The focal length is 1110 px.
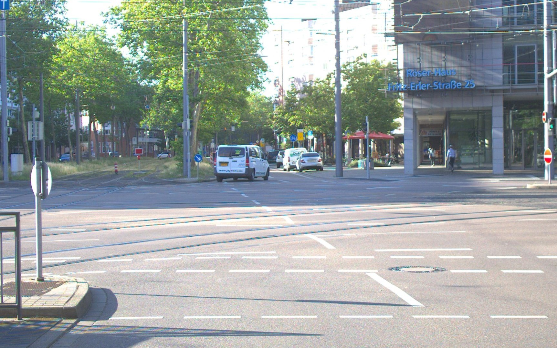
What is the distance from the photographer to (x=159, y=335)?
30.8ft

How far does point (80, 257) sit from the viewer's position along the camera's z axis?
1689 centimetres

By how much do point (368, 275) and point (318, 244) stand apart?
4556mm

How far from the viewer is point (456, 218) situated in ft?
81.9

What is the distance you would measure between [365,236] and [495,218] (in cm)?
606

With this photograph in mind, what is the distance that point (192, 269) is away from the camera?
1456 centimetres

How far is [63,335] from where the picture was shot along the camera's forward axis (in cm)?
940

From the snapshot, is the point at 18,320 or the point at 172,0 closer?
the point at 18,320

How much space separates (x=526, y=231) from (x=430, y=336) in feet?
38.0

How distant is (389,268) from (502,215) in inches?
468

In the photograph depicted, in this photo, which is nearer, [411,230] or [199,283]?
[199,283]

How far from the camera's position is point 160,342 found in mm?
8997

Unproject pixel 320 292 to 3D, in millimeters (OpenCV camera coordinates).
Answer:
(453, 1288, 12059)

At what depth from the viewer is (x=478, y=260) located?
15.8m

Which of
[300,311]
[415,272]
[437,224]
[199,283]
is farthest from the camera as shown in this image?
[437,224]

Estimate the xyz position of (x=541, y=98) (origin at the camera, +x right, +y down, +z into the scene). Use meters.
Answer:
(16.00, -4.55, 67.07)

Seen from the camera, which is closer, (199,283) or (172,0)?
(199,283)

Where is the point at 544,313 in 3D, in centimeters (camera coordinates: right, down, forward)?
(254, 132, 1059)

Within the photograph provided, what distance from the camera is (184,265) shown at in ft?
49.4

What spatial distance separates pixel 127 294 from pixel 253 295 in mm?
1369

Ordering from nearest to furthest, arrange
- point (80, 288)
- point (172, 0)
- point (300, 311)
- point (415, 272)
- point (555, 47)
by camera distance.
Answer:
point (300, 311) < point (80, 288) < point (415, 272) < point (555, 47) < point (172, 0)

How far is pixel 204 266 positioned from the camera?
48.7ft

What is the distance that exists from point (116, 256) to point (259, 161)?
38080 millimetres
